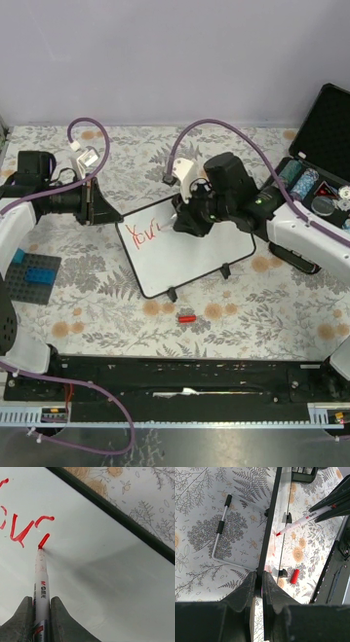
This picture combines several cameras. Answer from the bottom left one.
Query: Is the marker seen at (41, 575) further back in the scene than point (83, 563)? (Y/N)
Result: N.
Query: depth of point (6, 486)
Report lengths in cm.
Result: 16.9
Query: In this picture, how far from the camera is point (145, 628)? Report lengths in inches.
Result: 7.4
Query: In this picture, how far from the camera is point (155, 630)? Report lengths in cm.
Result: 18.5
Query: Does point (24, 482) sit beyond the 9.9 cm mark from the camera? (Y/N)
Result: Y.
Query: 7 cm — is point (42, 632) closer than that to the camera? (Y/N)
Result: N.
